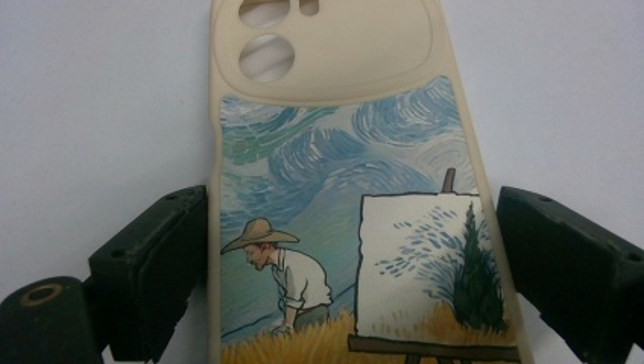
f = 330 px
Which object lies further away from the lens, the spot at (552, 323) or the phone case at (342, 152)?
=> The phone case at (342, 152).
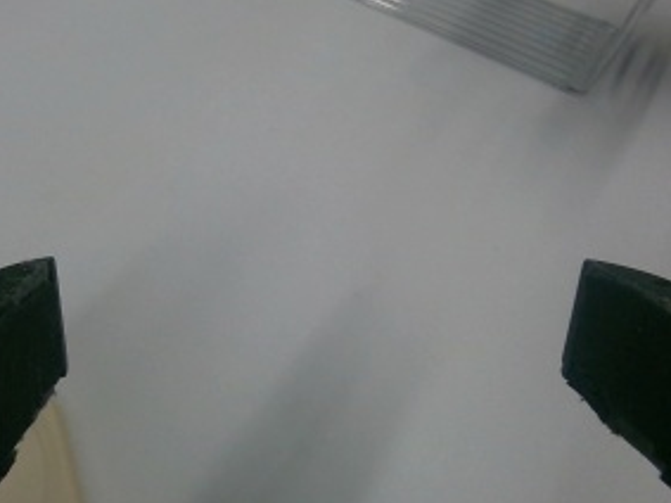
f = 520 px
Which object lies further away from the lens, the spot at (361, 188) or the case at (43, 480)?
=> The spot at (361, 188).
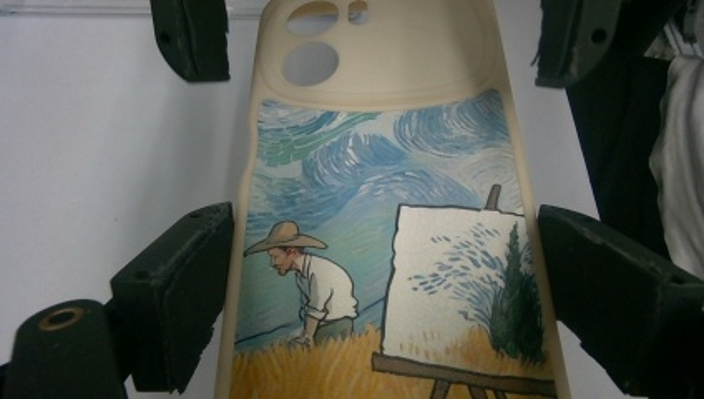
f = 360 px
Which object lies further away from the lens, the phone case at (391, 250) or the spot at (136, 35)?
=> The spot at (136, 35).
